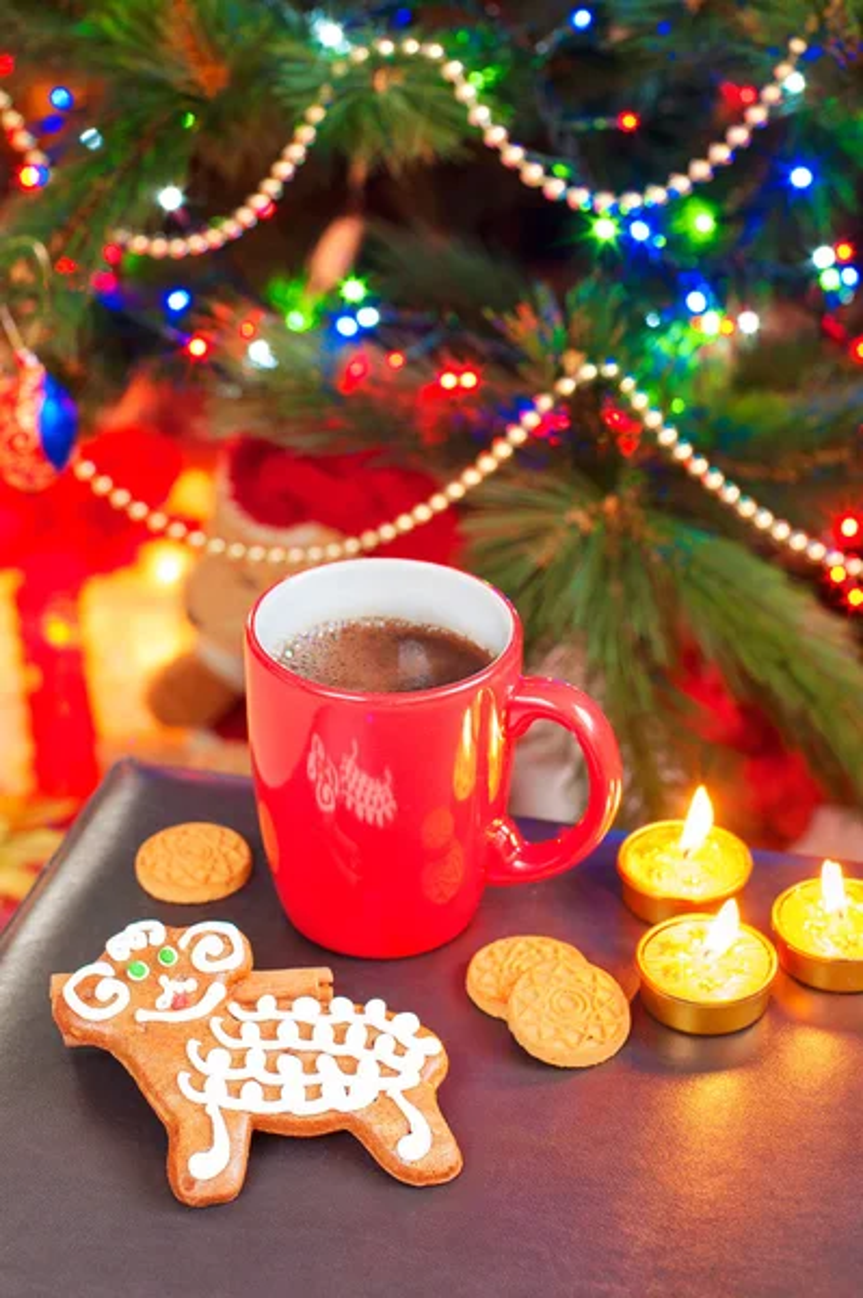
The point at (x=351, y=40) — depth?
About 762 mm from the camera.
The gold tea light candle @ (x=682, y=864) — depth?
About 644 mm from the camera.
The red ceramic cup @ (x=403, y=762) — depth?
About 585 mm from the camera.
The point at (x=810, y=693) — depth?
About 763 mm from the camera.
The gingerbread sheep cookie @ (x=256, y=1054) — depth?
About 573 mm from the camera.
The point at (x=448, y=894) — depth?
About 615 mm from the camera.
